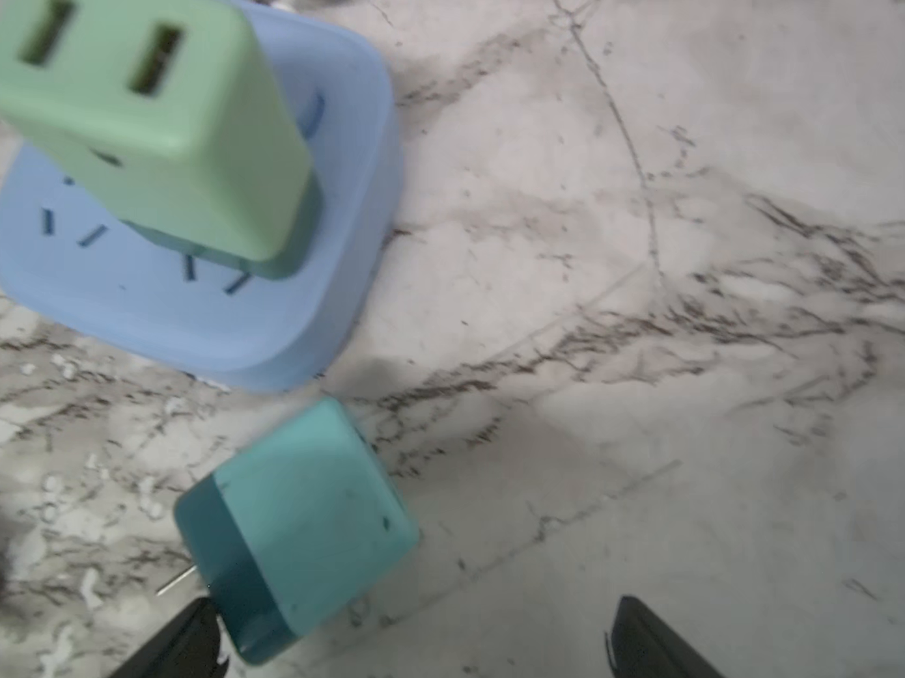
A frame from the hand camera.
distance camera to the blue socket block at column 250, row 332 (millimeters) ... 104
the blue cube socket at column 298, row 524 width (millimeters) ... 43
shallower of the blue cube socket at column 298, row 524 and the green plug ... green plug
